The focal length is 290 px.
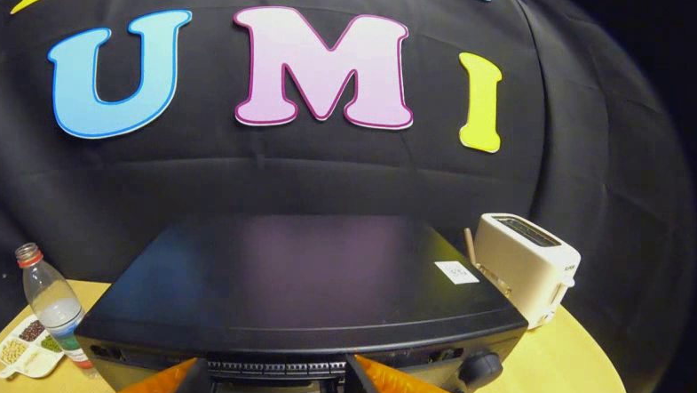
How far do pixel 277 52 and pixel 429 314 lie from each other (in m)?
0.561

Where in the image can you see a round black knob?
(481,367)

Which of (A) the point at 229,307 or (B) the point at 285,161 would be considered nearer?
(A) the point at 229,307

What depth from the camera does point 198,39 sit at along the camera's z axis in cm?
43.6

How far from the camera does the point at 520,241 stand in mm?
438

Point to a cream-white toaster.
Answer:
[525,267]

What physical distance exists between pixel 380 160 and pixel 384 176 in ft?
0.136

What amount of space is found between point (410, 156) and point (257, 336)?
0.572 meters

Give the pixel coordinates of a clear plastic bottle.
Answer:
(53, 305)

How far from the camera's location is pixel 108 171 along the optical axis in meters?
0.444

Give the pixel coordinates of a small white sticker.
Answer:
(456, 272)

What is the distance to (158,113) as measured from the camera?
0.452 m

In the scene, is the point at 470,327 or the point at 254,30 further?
the point at 254,30

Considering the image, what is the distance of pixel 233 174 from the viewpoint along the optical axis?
538 millimetres

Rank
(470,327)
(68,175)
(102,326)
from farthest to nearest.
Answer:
(68,175) > (470,327) > (102,326)

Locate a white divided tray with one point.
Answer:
[28,347]

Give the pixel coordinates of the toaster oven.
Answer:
[294, 292]

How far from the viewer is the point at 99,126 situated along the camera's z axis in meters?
0.408

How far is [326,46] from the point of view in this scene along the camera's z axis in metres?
0.520

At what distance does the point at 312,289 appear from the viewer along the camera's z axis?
0.196 metres

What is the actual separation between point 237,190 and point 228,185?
0.022 metres

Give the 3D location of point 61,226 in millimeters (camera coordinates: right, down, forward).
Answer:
(-676, 49, 422)

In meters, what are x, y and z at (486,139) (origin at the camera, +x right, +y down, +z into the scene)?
(0.377, -0.186, 0.691)
